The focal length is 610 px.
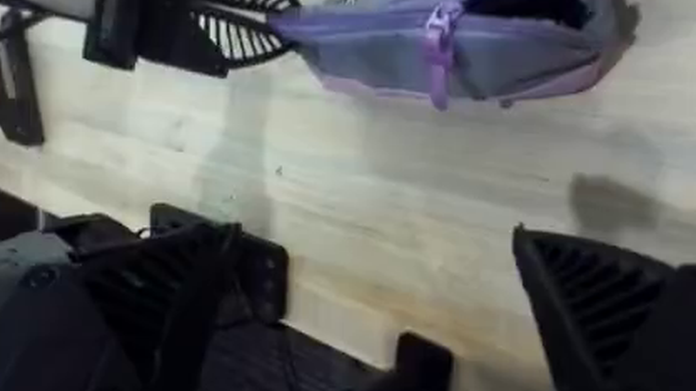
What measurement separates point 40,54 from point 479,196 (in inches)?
26.20

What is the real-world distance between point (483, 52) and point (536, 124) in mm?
85

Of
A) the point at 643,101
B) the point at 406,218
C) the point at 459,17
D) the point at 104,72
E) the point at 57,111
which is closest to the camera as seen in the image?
the point at 459,17

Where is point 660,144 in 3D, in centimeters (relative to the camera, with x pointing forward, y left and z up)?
(32.8, -17.1, 2.8)

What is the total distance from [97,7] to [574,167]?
290 millimetres

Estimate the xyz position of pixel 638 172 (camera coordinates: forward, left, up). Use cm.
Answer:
(33.7, -16.3, 1.3)

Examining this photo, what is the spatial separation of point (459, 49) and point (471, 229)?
0.484 ft

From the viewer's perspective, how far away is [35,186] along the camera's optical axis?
879 millimetres

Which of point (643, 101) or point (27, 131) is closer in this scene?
point (643, 101)

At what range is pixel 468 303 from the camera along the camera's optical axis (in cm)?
42.5

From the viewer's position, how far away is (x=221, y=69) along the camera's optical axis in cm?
37.3

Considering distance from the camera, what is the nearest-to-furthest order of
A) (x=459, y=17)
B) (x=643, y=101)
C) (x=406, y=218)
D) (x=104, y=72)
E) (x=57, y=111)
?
(x=459, y=17) < (x=643, y=101) < (x=406, y=218) < (x=104, y=72) < (x=57, y=111)

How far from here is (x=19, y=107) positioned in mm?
837

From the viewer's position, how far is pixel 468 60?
317mm

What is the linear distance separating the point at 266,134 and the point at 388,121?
0.14 m

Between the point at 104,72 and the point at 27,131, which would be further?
the point at 27,131

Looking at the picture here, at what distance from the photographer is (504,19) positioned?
29.9 cm

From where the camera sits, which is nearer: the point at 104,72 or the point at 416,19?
the point at 416,19

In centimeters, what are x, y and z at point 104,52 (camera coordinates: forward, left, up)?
(34.8, 13.7, 8.1)

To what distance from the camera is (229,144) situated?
1.906 feet

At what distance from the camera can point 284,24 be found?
14.59 inches

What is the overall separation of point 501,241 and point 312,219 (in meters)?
0.18

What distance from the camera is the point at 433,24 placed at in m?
0.30
